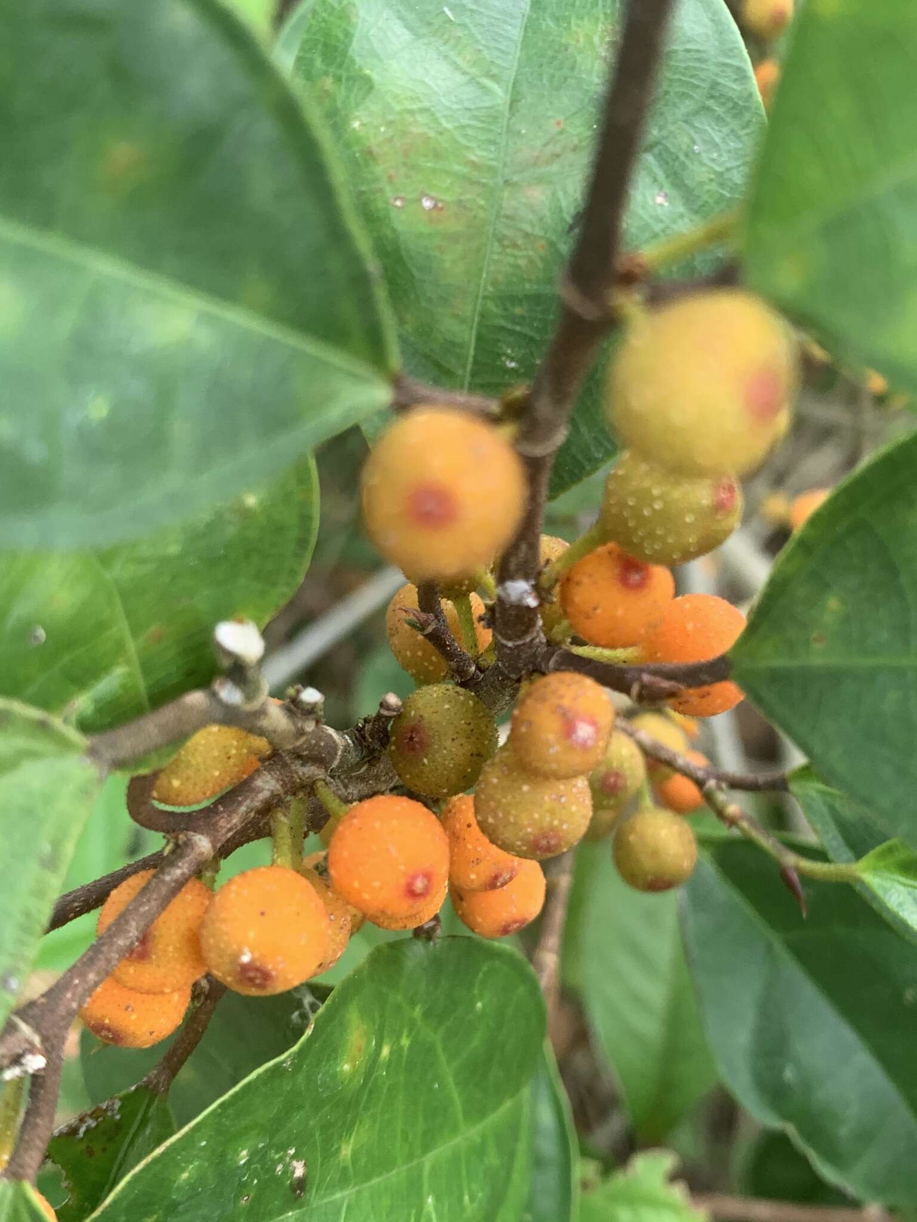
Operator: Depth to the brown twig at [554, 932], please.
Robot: 144 mm
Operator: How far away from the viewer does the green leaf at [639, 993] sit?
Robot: 171 mm
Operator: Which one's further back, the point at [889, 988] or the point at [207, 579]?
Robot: the point at [889, 988]
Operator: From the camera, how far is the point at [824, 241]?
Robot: 72 mm
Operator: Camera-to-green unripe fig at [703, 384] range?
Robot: 72 mm
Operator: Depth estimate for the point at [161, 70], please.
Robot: 76 mm
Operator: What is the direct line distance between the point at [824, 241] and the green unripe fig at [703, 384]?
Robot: 9 mm
